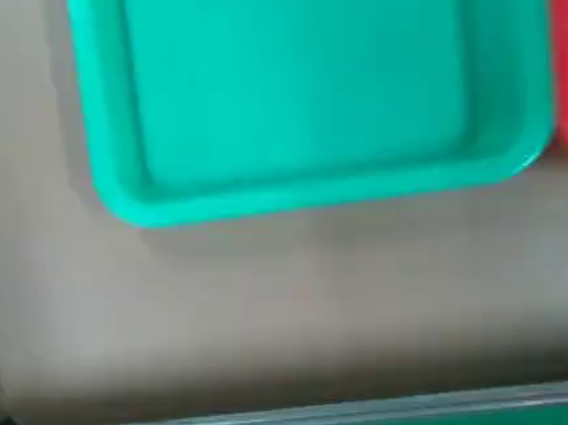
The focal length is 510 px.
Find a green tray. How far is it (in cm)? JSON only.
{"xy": [307, 80], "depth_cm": 31.6}
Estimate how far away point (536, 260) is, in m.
0.313
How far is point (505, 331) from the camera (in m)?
0.319
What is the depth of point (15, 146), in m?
0.344
